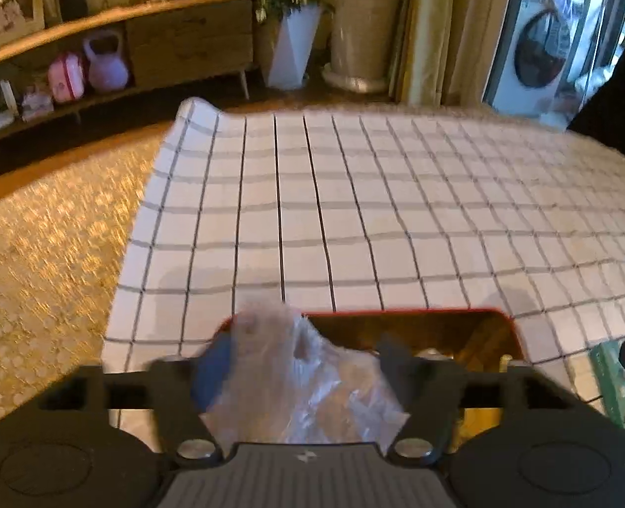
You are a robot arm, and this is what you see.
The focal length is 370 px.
nearer the camera, the spot at [584, 94] or the spot at [30, 41]: spot at [30, 41]
the spot at [292, 100] camera depth (m): 1.541
farther item, the spot at [321, 285] vs the spot at [475, 197]: spot at [475, 197]
the spot at [555, 341] distance from viewpoint (m): 0.269
range to the spot at [272, 101] (m): 1.519
